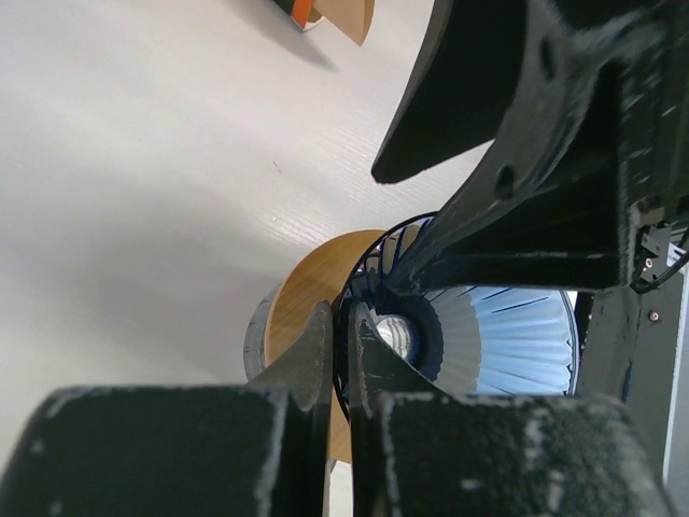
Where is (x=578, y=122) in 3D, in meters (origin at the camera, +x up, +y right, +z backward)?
(0.027, 0.045, -0.081)

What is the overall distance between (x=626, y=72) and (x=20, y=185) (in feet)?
1.047

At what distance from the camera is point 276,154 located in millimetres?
329

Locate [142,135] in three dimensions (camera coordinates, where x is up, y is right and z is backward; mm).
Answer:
(90, -146, -296)

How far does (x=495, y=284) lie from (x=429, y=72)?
0.267 feet

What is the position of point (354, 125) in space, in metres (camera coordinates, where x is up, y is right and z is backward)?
(0.117, 0.006, -0.360)

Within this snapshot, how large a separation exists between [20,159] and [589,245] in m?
0.321

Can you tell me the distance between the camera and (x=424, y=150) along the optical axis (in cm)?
18.5

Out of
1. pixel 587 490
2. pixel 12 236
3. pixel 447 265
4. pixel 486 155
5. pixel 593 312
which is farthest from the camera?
pixel 593 312

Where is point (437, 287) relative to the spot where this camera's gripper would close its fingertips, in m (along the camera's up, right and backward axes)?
(0.008, 0.036, -0.012)

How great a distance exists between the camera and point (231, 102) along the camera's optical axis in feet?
1.065

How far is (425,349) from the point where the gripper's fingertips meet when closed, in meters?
0.065

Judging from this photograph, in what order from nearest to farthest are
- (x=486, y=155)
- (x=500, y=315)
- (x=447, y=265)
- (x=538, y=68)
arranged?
(x=538, y=68)
(x=486, y=155)
(x=447, y=265)
(x=500, y=315)

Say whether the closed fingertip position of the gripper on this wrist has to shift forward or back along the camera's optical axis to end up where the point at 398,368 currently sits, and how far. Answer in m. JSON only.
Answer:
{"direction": "back", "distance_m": 0.061}

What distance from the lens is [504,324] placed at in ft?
0.616

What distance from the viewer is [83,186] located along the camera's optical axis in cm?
27.6

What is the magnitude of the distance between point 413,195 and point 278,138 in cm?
12.4

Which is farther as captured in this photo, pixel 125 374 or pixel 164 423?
pixel 125 374

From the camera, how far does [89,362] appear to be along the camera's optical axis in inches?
10.16

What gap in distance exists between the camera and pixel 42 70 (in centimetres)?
28.1

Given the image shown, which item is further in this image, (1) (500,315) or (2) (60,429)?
(1) (500,315)

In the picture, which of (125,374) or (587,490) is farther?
(125,374)

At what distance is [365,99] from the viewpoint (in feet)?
1.212

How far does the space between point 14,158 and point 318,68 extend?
23.1 centimetres

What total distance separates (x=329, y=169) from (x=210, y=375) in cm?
18.1

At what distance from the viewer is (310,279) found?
210 millimetres

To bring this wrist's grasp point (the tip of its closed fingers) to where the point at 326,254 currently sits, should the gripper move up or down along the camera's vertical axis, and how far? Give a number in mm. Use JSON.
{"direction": "up", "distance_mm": 21}
